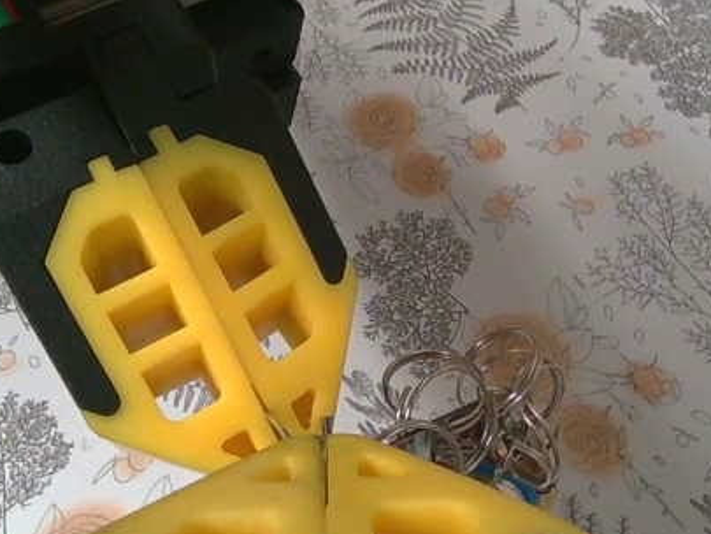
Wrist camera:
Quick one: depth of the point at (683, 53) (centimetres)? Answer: 39.7cm
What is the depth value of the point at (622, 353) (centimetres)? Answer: 30.6cm
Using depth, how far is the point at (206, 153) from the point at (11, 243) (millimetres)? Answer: 33mm
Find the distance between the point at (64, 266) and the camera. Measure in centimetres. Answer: 10.4cm
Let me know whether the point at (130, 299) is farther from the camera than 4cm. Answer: yes
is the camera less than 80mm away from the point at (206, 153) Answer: no
